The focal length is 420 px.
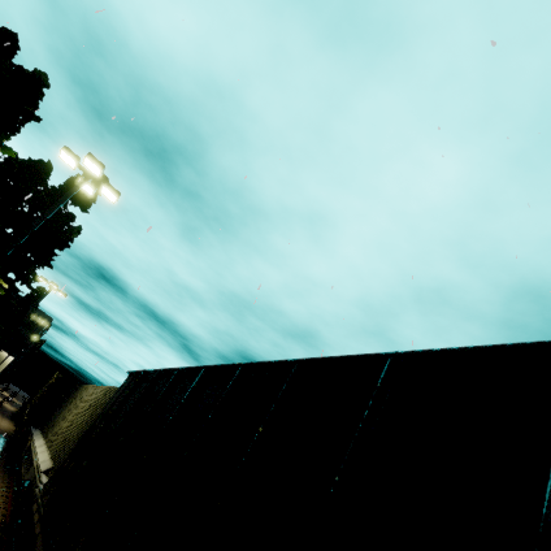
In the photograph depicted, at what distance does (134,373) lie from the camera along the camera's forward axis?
9.33 metres

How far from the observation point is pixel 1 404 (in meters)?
43.2

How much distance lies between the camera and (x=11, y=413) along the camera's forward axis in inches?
1609

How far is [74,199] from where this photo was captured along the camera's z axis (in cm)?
3328
